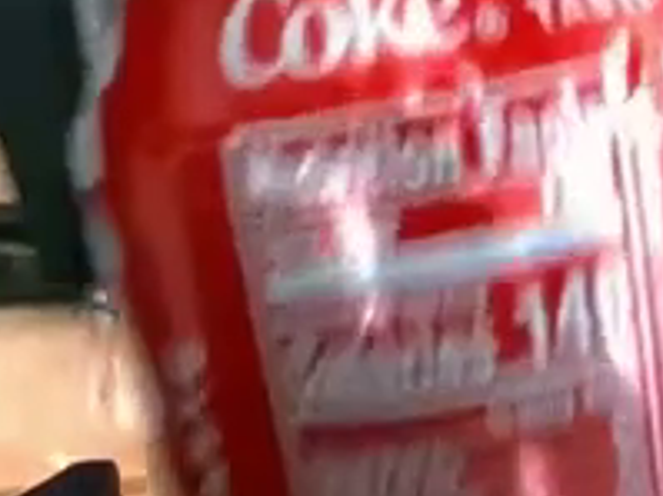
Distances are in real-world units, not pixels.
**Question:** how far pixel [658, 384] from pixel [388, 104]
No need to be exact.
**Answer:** ~33 mm

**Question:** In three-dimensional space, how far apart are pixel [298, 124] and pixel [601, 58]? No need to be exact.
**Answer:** ~25 mm

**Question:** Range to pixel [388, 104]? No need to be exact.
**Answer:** ~86 mm

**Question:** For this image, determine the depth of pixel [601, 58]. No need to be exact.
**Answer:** ~86 mm

